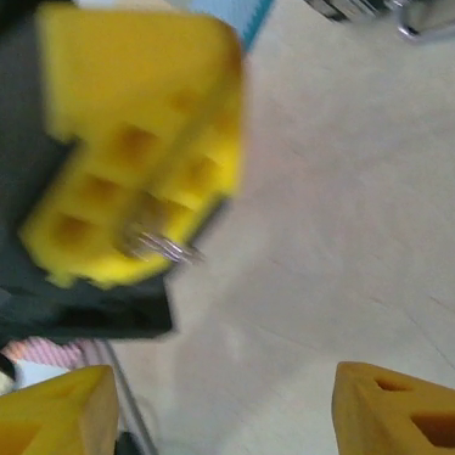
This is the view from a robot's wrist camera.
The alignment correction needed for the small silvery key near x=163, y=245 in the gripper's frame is 1.4 cm to the left and 1.4 cm up.
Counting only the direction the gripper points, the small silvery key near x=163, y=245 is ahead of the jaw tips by 3.2 cm.
